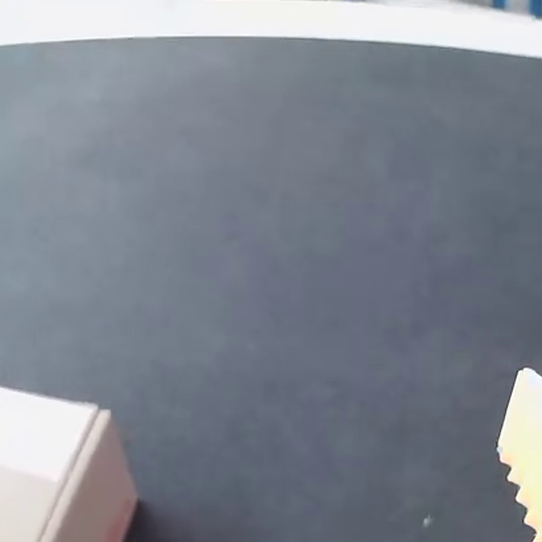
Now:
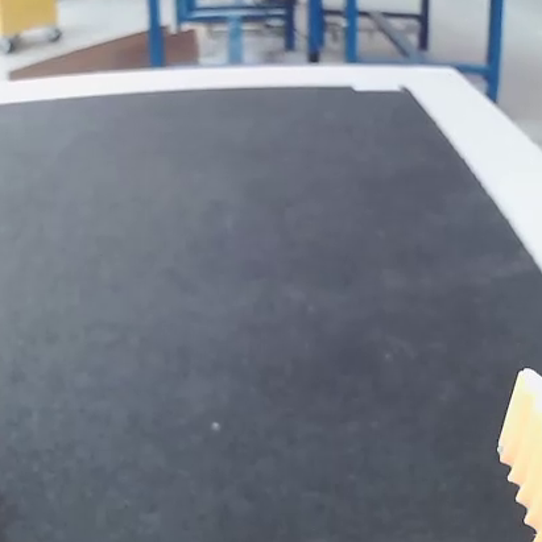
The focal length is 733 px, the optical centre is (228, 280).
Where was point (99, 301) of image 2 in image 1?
[323, 347]
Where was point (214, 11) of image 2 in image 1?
out of view
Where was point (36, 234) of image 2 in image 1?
[254, 240]
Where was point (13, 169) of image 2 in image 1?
[223, 140]
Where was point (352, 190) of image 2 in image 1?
out of view
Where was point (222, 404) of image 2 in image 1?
[434, 494]
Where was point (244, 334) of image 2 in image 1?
[461, 408]
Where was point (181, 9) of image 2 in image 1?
out of view
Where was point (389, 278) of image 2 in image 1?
out of view
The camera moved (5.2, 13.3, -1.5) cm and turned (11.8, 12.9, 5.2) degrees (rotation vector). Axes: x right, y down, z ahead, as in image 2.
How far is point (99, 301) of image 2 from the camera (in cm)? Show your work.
Same point in image 1: (323, 347)
Lens distortion: small
Corrected for the turn = (323, 347) rotated by (-11.8, -12.9, -5.2) degrees = (170, 502)
Shift in y = 502 - 301 = 201 px
Pixels from centre = 502 - 280 = 222 px
Depth = (focal length * move down - pixels from centre * move ahead) / shift = (733 * 13.3 - 222 * (-1.5)) / 201 = (9748.9 - (-333)) / 201 = 10081.9 / 201 = 50.2 cm
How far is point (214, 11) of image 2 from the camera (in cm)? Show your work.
Same point in image 1: out of view, so can't triangulate
Depth by eye ≈ 453.4 cm
